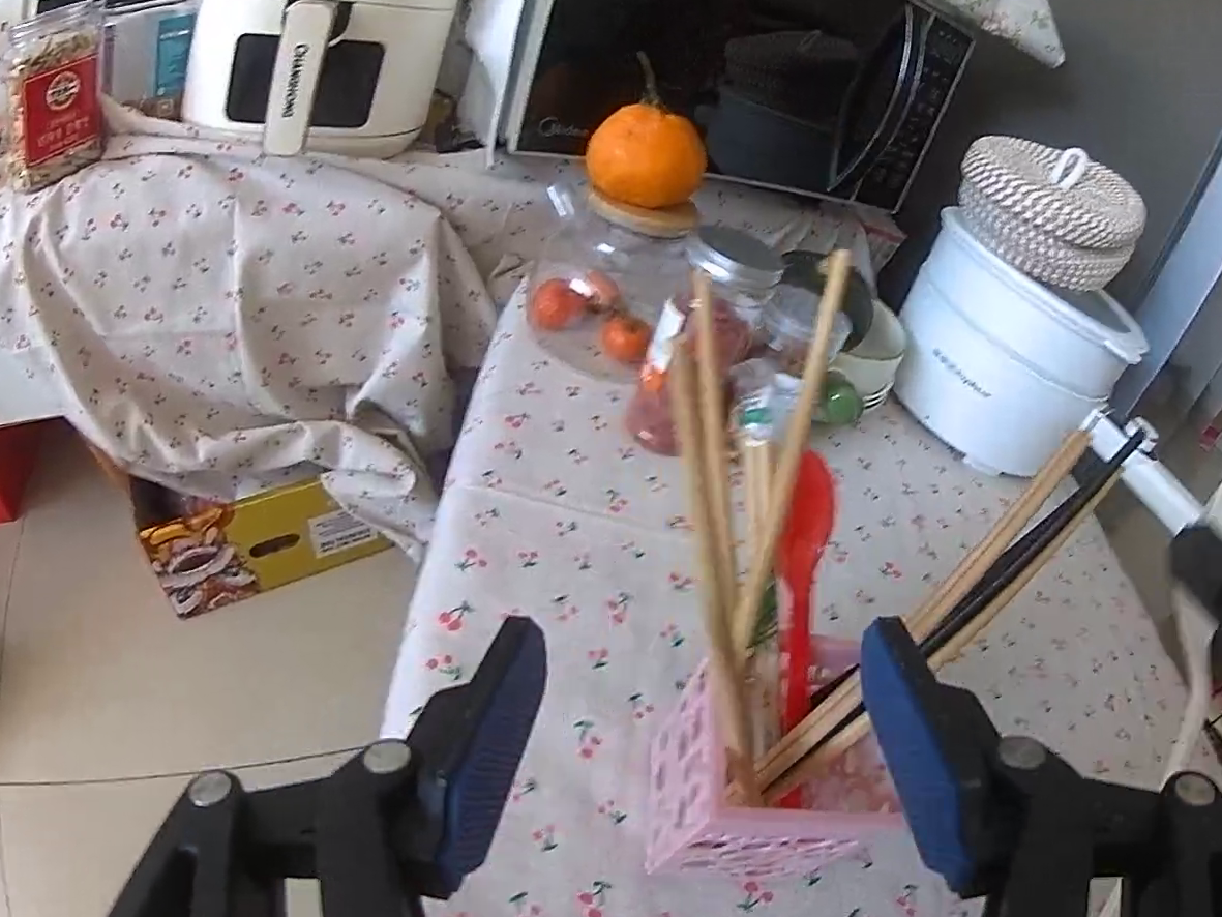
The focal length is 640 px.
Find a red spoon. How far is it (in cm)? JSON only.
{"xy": [811, 512], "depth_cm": 21.7}
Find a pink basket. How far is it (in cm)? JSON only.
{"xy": [703, 839], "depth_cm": 19.3}
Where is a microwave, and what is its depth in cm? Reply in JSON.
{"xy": [811, 68], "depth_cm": 50.0}
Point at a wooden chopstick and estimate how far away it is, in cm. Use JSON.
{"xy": [817, 358], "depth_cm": 17.0}
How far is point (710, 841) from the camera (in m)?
0.20
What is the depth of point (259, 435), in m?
0.47
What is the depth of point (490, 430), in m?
0.39
